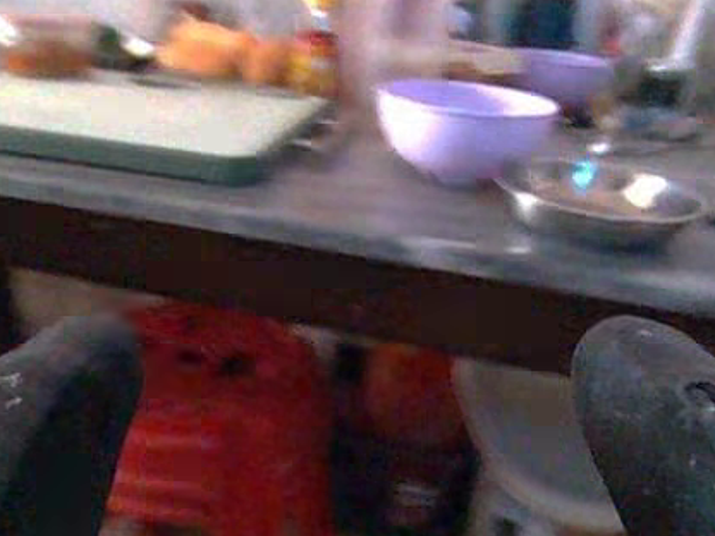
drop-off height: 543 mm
Please identify which of the spot at pixel (0, 476) and the spot at pixel (126, 60) is nearest the camera. Reply in plain English. Answer: The spot at pixel (0, 476) is closest.
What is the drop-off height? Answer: The drop-off height is 543 mm.
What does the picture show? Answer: A blurry view between two dark gripper fingers of a counter with purple bowls, a metal bowl and a pale board, with red and whitish items underneath.
What is the depth separation between the spot at pixel (114, 433) and the lilac bowl at (466, 129), the farther of the two? Reply in plain English. Answer: Looks like 16.7 inches.
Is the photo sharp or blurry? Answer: Blurry
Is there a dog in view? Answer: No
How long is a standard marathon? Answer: A standard marathon is about 42.2 kilometres long.
Estimate the depth separation of the spot at pixel (714, 12) relative to the spot at pixel (409, 213). Reply in plain English. Answer: Around 18.3 inches, I think.
Estimate the real-world distance between the spot at pixel (126, 60) and the lilac bowl at (466, 129). Reply in plain English. Answer: About 20.2 inches.
